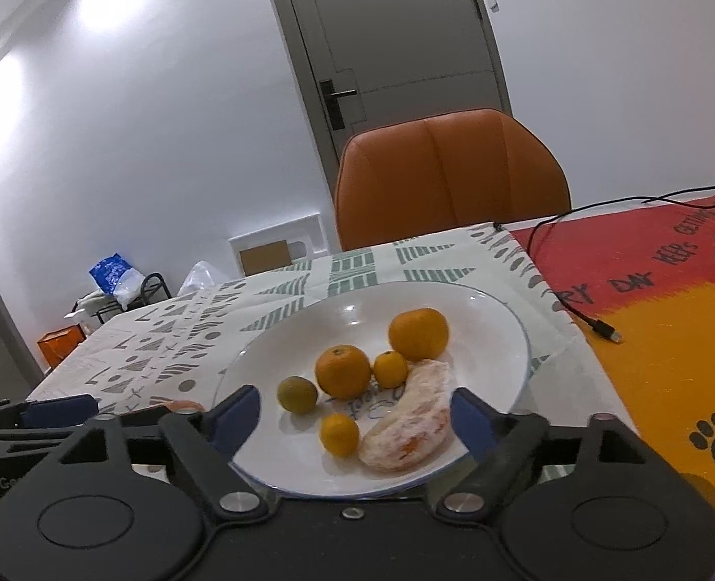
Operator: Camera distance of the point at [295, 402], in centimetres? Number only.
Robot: 24.6
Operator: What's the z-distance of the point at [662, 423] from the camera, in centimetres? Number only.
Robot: 16.1
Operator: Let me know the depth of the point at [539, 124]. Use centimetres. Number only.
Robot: 128.0
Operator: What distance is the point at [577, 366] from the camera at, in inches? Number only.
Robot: 8.2
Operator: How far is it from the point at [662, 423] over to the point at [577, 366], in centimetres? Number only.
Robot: 7.0
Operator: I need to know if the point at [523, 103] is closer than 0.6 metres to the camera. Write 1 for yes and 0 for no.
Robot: 0
